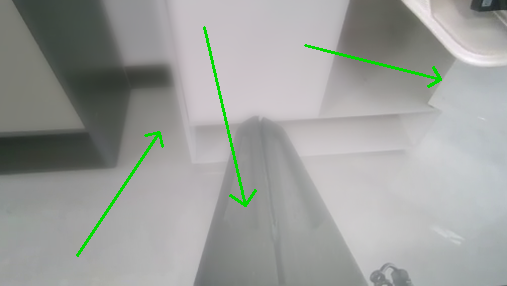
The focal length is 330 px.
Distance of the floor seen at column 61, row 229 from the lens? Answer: 26.2 in
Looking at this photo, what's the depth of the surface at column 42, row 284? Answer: 23.7 in
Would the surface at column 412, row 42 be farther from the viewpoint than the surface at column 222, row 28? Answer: Yep
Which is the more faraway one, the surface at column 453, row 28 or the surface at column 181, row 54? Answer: The surface at column 181, row 54
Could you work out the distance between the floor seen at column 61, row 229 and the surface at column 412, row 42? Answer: 33.8 in
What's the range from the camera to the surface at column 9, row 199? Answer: 27.4 in
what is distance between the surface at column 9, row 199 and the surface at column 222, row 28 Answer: 24.0 in
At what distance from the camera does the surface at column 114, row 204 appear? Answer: 27.7 in
